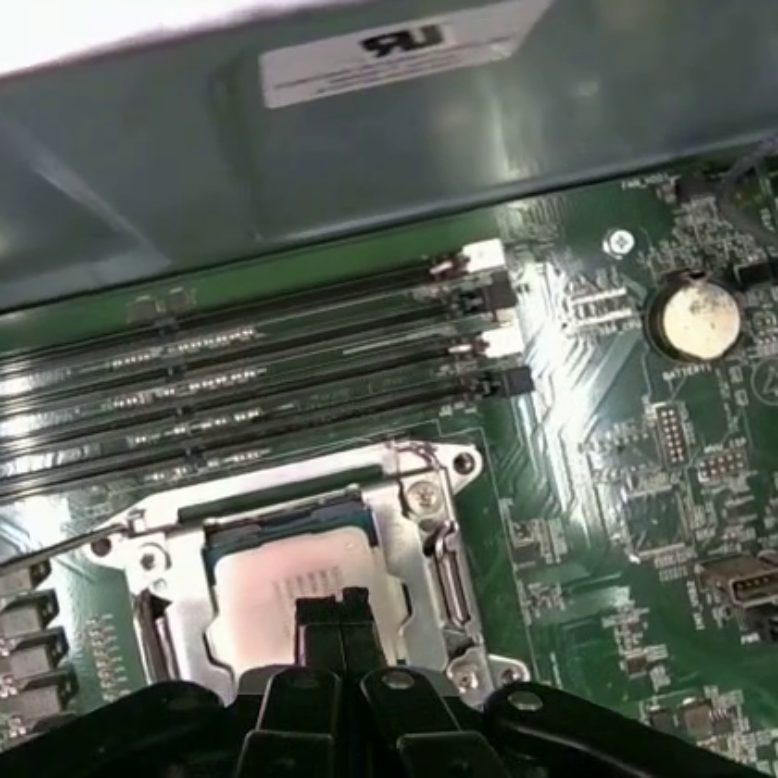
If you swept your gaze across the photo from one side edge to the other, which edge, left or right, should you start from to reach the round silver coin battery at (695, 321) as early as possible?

Right

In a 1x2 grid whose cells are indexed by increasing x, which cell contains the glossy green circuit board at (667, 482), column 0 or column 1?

Column 1

